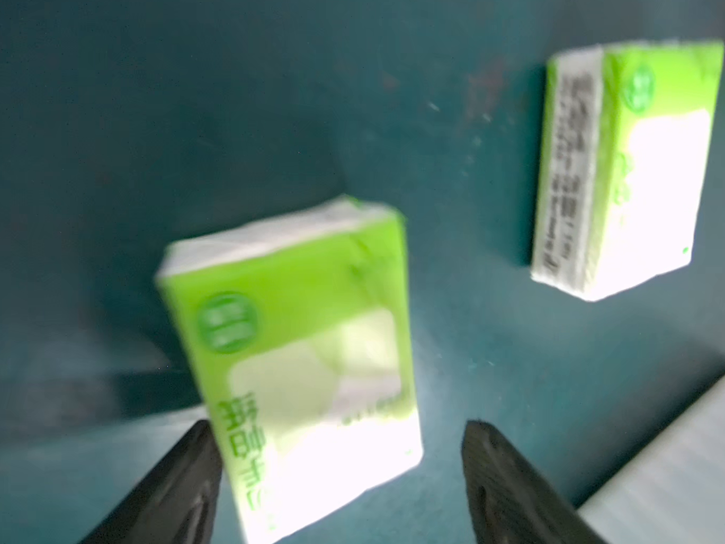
(1) Left of the end effector or right of it, where's the green packet at 284,293?
Solution: Left
(2) Wrist camera view: which way, up or down, to aim the gripper at the green packet at 284,293?
Solution: Up
